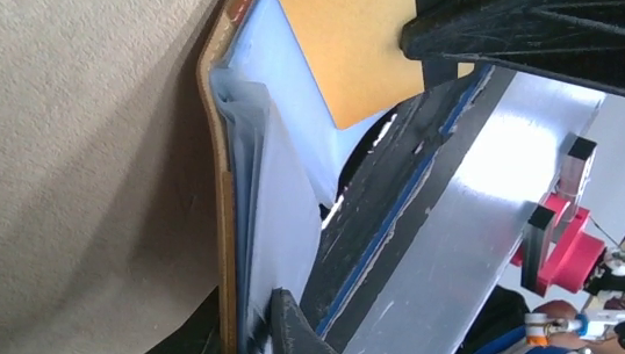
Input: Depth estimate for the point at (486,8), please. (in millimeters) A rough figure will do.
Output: 143 mm
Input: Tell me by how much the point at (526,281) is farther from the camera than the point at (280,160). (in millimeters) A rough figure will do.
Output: 836 mm
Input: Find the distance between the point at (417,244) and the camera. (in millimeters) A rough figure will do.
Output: 332 mm
